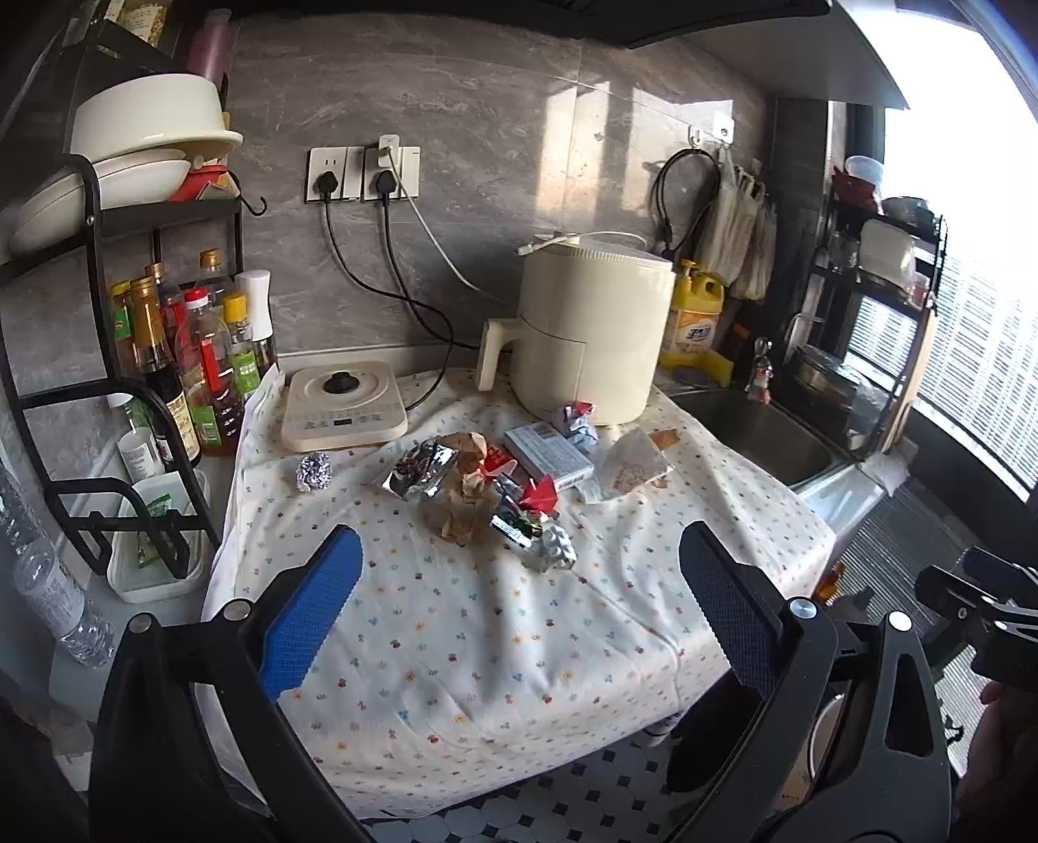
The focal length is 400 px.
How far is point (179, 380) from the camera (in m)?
0.36
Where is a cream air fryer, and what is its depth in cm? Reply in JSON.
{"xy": [585, 334], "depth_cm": 50.7}
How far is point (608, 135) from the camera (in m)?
0.60
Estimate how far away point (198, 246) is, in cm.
43.4
